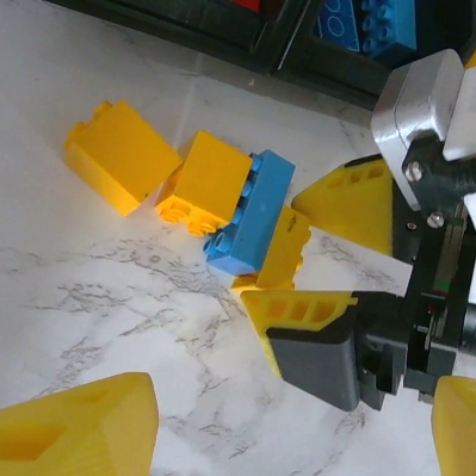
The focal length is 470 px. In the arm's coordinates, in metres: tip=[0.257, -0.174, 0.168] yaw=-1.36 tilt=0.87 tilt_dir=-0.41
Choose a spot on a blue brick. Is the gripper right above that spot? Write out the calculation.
Blue brick: at (389, 25)
Going straight down, the gripper lands at: (112, 354)
Error right in the picture ≈ 0.159 m
Error up in the picture ≈ 0.218 m
Picture right, in the arm's axes = (cos(yaw), sin(yaw)) = (cos(-1.36), sin(-1.36)) = (0.209, -0.978)
Picture up, in the arm's axes = (-sin(yaw), cos(yaw)) = (0.978, 0.209)
Move = error right * picture right + error up * picture up = 0.159 * (0.209, -0.978) + 0.218 * (0.978, 0.209) = (0.246, -0.110) m
New position = tip + move = (0.257, -0.174) + (0.246, -0.110) = (0.503, -0.284) m
Length of the move = sqrt(0.246^2 + (-0.110)^2) = 0.269 m
Lined up (within 0.02 m)? 0.269 >= 0.02, so no
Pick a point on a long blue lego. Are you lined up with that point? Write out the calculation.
Long blue lego: at (238, 248)
Going straight down, the gripper lands at: (112, 354)
Error right in the picture ≈ 0.049 m
Error up in the picture ≈ 0.053 m
Picture right, in the arm's axes = (cos(yaw), sin(yaw)) = (cos(-1.36), sin(-1.36)) = (0.209, -0.978)
Picture up, in the arm's axes = (-sin(yaw), cos(yaw)) = (0.978, 0.209)
Move = error right * picture right + error up * picture up = 0.049 * (0.209, -0.978) + 0.053 * (0.978, 0.209) = (0.062, -0.037) m
New position = tip + move = (0.257, -0.174) + (0.062, -0.037) = (0.319, -0.211) m
Length of the move = sqrt(0.062^2 + (-0.037)^2) = 0.072 m
Lined up (within 0.02 m)? 0.072 >= 0.02, so no
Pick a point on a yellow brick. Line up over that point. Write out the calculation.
Yellow brick: at (118, 154)
Going straight down, the gripper lands at: (112, 354)
Error right in the picture ≈ -0.011 m
Error up in the picture ≈ 0.089 m
Picture right, in the arm's axes = (cos(yaw), sin(yaw)) = (cos(-1.36), sin(-1.36)) = (0.209, -0.978)
Picture up, in the arm's axes = (-sin(yaw), cos(yaw)) = (0.978, 0.209)
Move = error right * picture right + error up * picture up = -0.011 * (0.209, -0.978) + 0.089 * (0.978, 0.209) = (0.085, 0.029) m
New position = tip + move = (0.257, -0.174) + (0.085, 0.029) = (0.342, -0.145) m
Length of the move = sqrt(0.085^2 + 0.029^2) = 0.090 m
Lined up before the move (within 0.02 m)? 0.090 >= 0.02, so no
